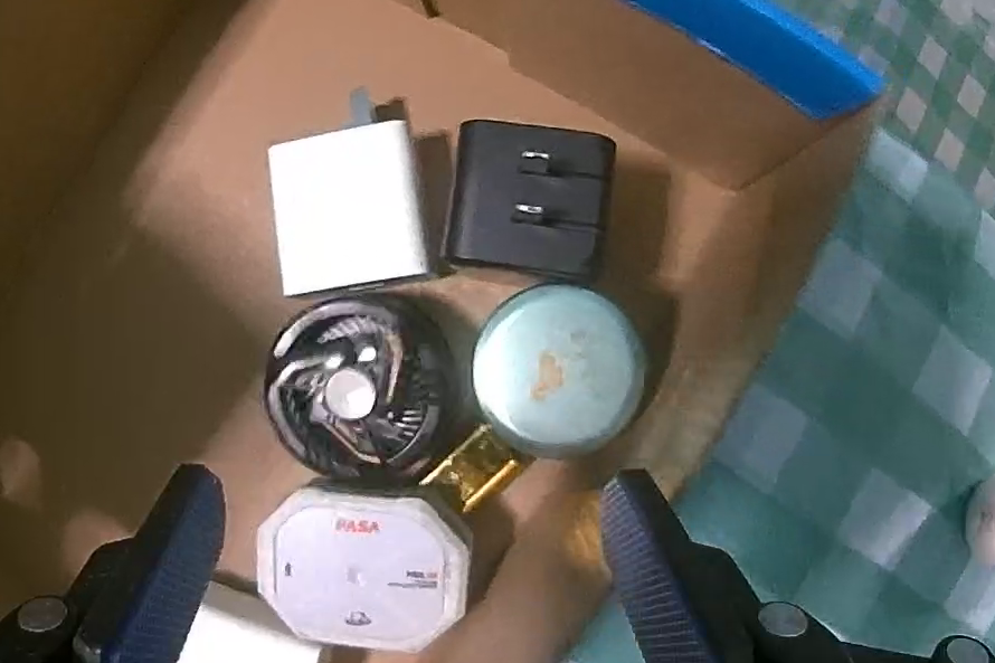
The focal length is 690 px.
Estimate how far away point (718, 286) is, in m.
0.172
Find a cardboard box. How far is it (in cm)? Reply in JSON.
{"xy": [15, 208], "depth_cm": 23.2}
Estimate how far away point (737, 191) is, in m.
0.212
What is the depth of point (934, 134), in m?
0.492
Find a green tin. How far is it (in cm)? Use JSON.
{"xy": [557, 370], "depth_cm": 16.4}
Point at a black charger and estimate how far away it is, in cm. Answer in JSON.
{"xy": [529, 197], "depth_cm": 16.5}
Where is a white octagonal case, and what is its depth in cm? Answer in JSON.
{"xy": [367, 567], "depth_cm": 20.1}
